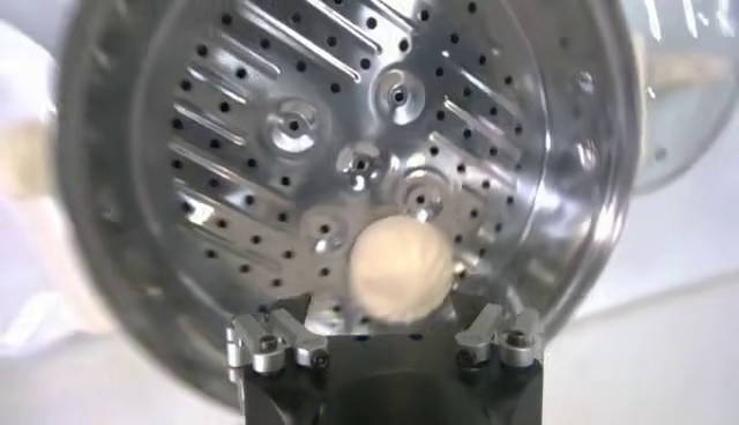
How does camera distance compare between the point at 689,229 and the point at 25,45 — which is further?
the point at 689,229

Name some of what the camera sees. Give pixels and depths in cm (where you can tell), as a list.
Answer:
- steamer (345, 150): 25.7 cm
- bun (398, 271)

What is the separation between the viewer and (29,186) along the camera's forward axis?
347 mm

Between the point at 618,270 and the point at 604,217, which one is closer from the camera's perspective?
the point at 604,217

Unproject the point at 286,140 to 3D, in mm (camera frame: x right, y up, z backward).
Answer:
(-55, 51, -247)

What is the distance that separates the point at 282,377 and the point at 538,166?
0.789 feet

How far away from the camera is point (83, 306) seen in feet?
1.233

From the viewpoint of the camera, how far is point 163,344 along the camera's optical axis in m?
0.201

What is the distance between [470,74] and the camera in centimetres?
26.3

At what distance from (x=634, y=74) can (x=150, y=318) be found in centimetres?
29.9

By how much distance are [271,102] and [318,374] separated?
0.557ft

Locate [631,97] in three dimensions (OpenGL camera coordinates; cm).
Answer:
(14.8, 6.9, -21.5)

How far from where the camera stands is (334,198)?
0.866 feet

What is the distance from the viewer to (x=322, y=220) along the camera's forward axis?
267 millimetres

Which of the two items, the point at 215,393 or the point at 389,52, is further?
the point at 389,52

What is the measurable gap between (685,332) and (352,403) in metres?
0.674

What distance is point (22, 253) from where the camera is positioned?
14.23 inches

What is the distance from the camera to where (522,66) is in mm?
266
